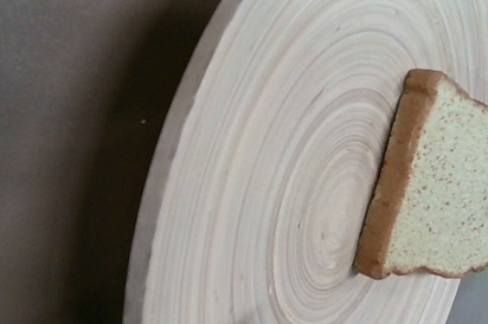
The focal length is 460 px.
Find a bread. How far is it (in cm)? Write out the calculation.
Position in the image: (443, 203)
Edges: (424, 270), (474, 100)
Span in pixels = √((474 - 424)² + (270 - 100)²) = 177 px
Actual span ≈ 10.4 cm
Distance = focal length · actual span / span in pixels = 460 · 10.4 / 177 = 27.0 cm
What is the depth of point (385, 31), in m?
0.21
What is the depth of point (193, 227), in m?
0.13
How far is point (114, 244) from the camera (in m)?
0.14
